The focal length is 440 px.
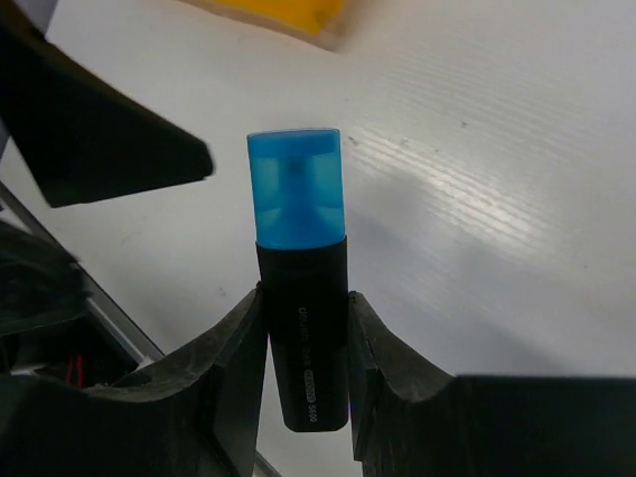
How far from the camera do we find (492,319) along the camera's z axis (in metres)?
0.259

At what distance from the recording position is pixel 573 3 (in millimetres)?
251

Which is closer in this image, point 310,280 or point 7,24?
point 310,280

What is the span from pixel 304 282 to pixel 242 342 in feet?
0.114

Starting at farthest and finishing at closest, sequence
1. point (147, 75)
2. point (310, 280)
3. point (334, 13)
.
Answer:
1. point (147, 75)
2. point (334, 13)
3. point (310, 280)

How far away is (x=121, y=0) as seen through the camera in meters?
0.456

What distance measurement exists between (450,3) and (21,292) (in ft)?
0.969

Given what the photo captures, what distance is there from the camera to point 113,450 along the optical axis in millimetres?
44

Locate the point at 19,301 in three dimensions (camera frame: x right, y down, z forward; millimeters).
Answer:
(-62, 13, 91)

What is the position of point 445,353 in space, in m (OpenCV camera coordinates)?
(0.079, 0.072, 0.271)

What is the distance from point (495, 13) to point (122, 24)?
0.368m

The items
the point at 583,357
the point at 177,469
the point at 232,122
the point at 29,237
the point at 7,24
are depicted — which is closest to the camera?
the point at 177,469

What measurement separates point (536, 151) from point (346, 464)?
0.237 m

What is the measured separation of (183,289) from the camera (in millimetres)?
384

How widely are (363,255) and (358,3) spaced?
0.183 m

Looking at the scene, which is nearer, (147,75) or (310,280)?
(310,280)

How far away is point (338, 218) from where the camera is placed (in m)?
0.130

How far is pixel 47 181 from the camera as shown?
0.179 meters

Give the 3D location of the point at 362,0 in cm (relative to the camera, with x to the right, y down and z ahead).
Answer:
(3.2, -17.2, 31.8)

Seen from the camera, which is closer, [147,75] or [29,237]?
[29,237]

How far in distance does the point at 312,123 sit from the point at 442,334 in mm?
177

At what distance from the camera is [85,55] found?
47.9cm

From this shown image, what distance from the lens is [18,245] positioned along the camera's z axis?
0.288 ft
